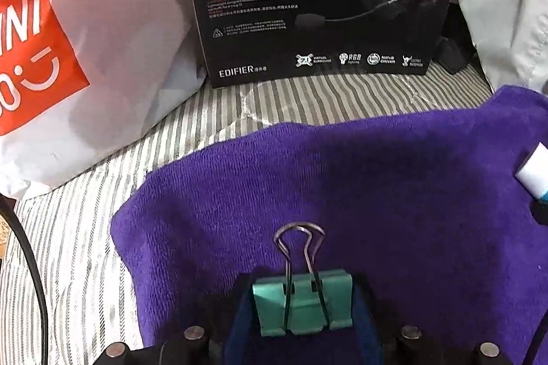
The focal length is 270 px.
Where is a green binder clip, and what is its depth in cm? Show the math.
Location: (310, 302)
Opposite edges: (256, 280), (350, 275)
Size in pixels = √((350 − 256)² + (280 − 275)²) = 94 px
Real size ≈ 3.9 cm
Depth = focal length × real size / size in pixels = 270 × 3.9 / 94 = 11.2 cm
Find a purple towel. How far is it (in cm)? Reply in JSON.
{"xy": [420, 203], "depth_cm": 14.9}
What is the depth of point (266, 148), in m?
0.128
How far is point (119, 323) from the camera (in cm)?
11.7
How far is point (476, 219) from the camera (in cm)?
14.5
